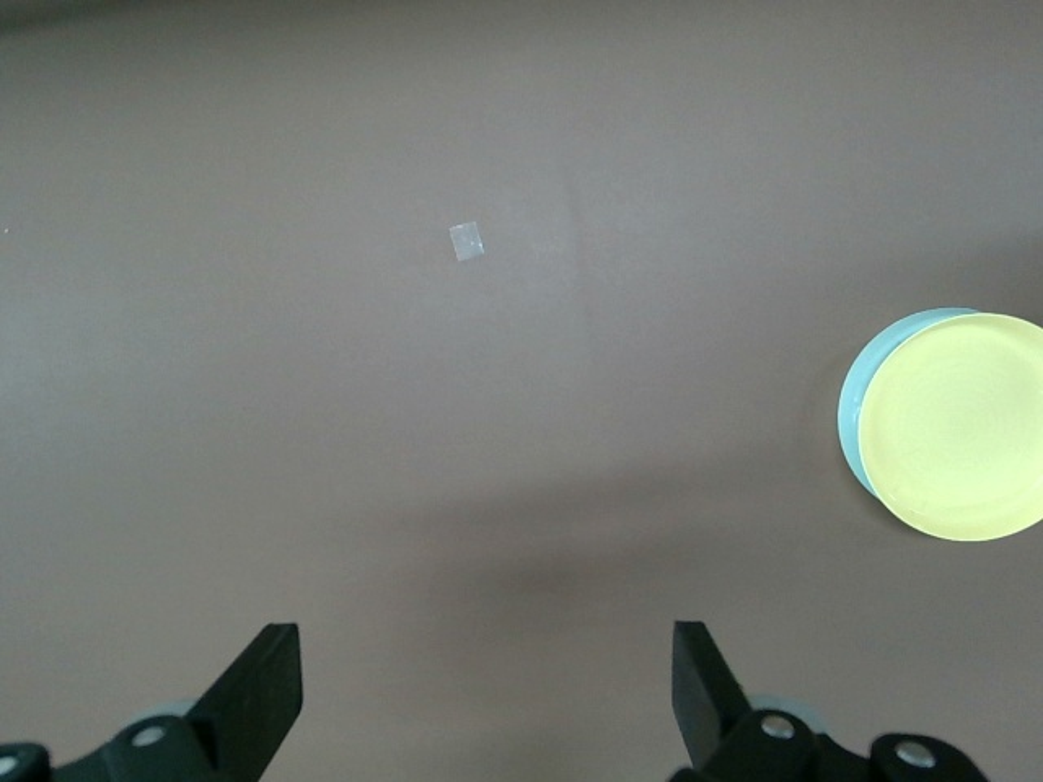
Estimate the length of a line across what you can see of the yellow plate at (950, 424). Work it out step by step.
Actual size: about 18.3 cm
Edge pixels: (950, 320), (950, 538)
Size in the image = 538 - 320 = 218 px
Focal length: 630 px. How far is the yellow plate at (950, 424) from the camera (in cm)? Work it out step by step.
Distance from the camera = focal length * actual size / size in the image = 630 * 18.3 / 218 = 52.9 cm
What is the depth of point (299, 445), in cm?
57.0
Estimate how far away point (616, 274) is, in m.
0.538
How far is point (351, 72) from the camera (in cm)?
53.1
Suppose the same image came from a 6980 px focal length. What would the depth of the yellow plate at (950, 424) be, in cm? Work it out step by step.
Distance from the camera = focal length * actual size / size in the image = 6980 * 18.3 / 218 = 585.9 cm
